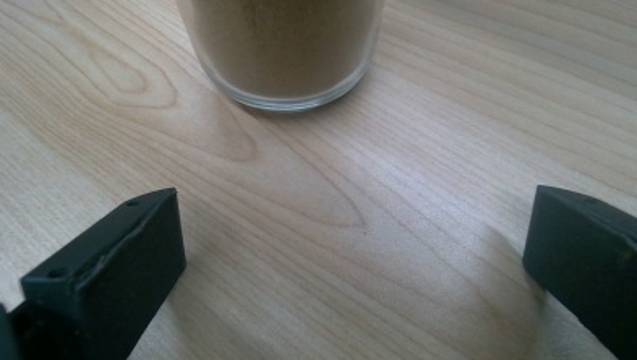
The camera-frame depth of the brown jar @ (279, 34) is 79 millimetres.
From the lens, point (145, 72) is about 115 millimetres away.
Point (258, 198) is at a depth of 95 millimetres.
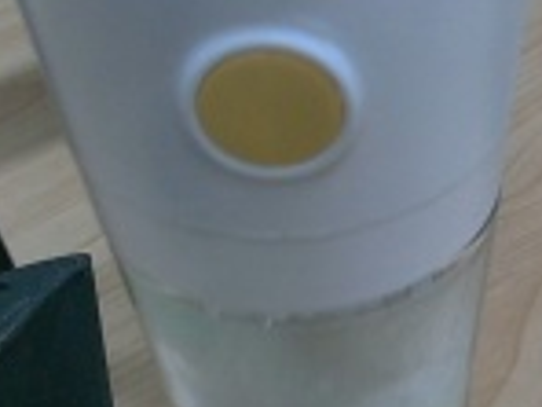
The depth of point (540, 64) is 210 millimetres.
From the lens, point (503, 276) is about 158 millimetres away.
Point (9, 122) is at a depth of 208 millimetres.
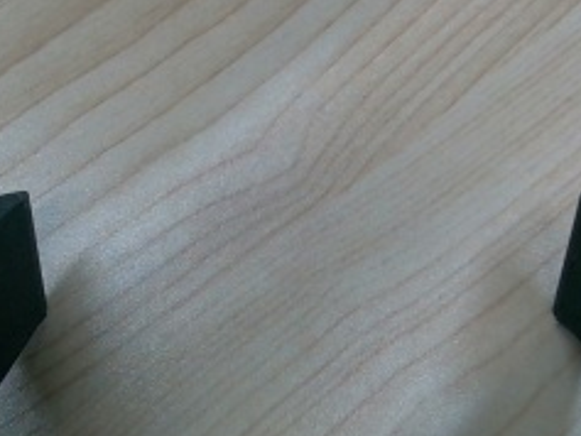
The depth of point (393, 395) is 84 millimetres.
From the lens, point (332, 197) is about 96 millimetres away.
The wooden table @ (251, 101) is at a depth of 103 millimetres.
